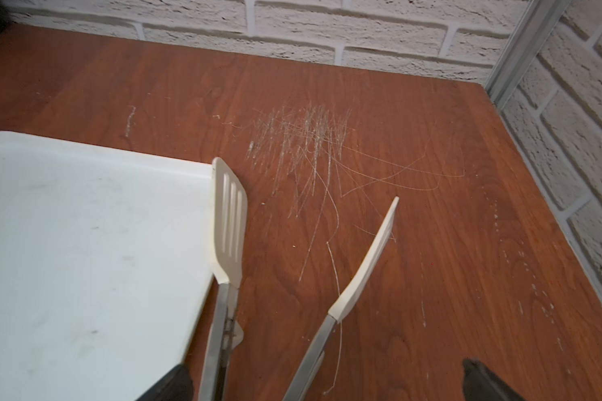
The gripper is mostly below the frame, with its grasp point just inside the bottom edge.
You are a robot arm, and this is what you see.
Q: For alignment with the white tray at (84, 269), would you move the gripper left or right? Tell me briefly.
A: It's left for the white tray.
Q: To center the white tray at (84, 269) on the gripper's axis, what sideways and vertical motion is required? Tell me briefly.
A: Move the gripper 181 mm left and 30 mm down.
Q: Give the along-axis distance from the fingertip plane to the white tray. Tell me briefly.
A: It's 102 mm.
